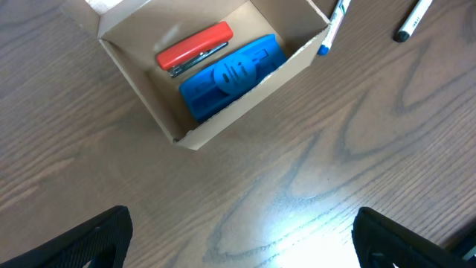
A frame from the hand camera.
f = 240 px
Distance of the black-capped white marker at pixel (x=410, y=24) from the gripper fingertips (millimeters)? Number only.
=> 358
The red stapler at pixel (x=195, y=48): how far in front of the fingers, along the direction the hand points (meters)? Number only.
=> 0.249
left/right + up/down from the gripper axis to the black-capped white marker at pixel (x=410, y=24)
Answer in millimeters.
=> right: 223, up: 63
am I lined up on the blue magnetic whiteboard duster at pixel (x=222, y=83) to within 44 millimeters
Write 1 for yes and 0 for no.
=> 1
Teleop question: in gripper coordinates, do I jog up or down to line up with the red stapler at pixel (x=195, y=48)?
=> up
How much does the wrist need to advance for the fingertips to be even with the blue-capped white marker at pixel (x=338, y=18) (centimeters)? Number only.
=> 28.5
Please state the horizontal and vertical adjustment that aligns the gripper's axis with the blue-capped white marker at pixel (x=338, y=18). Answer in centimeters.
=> right: 13.1, up: 7.1
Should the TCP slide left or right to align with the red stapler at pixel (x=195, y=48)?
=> left
